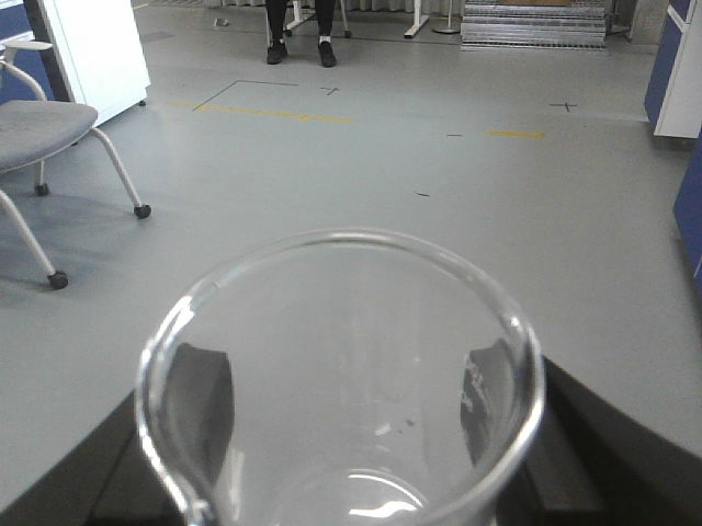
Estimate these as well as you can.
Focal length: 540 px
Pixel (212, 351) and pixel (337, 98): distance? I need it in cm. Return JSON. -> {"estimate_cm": 316.6}
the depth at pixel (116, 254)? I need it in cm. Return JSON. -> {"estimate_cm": 189.8}
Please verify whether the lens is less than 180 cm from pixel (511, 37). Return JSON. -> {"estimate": false}
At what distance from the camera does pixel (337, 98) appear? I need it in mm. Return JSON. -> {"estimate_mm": 3155}
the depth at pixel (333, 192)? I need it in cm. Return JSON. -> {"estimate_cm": 222.6}
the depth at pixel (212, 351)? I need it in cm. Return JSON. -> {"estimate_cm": 11.4}
